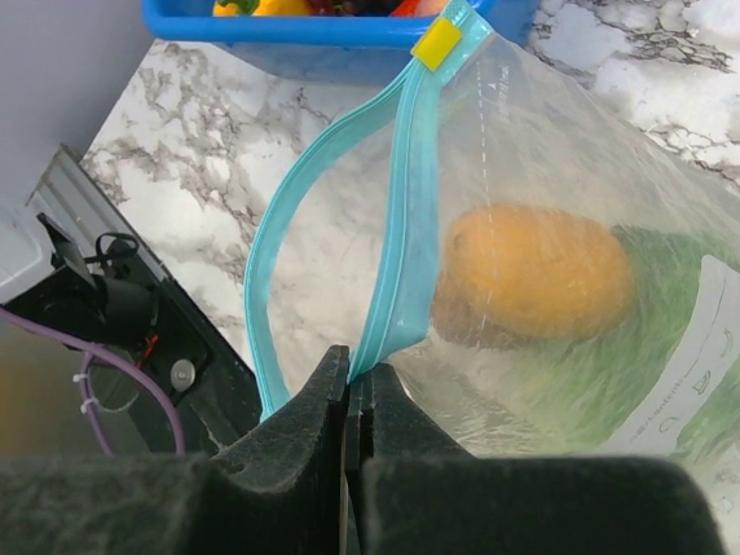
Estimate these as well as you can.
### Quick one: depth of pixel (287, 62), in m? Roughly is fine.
0.47 m

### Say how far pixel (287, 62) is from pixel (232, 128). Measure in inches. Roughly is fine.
5 in

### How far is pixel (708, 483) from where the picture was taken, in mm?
303 mm

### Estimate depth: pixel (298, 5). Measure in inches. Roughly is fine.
18 in

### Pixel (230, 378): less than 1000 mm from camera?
Yes

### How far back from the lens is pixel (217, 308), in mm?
516 mm

